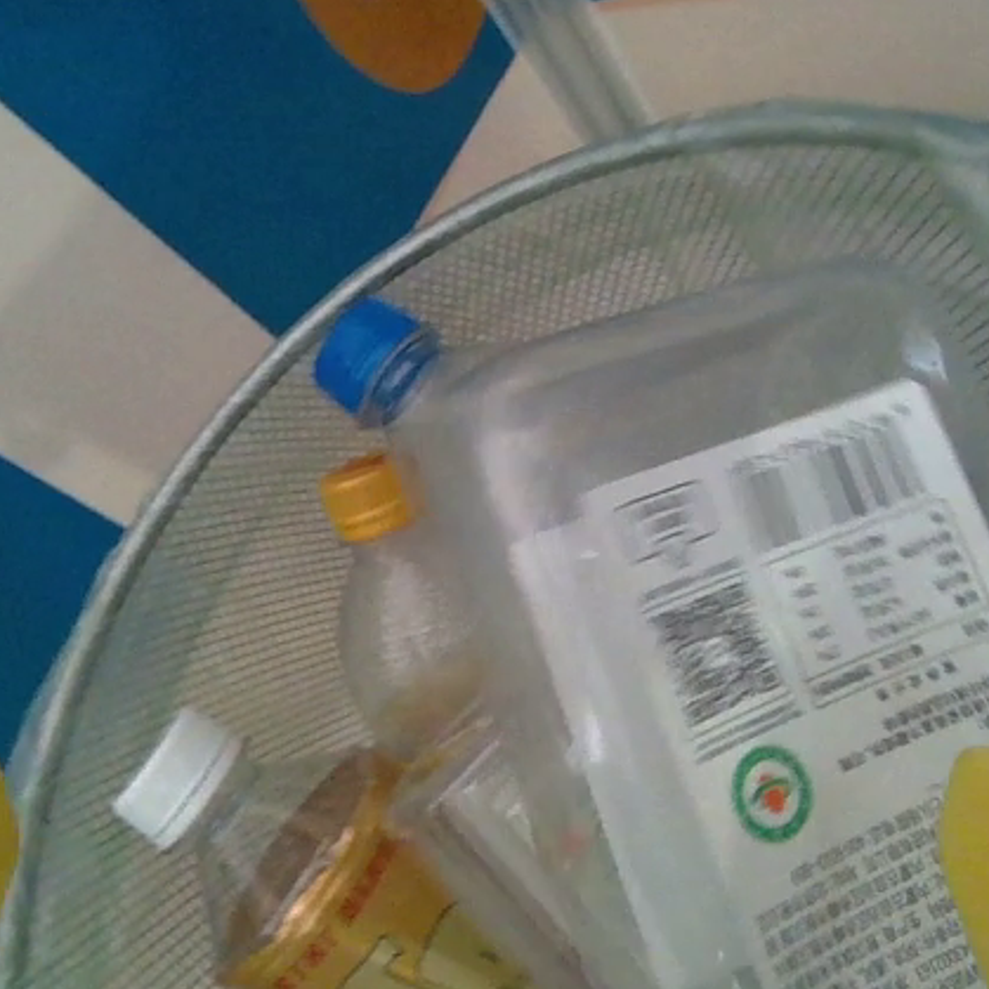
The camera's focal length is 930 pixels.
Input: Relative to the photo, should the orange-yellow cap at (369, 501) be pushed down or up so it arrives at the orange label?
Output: Down.
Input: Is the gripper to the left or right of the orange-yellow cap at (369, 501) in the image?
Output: Right.
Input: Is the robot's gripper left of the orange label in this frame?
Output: No.
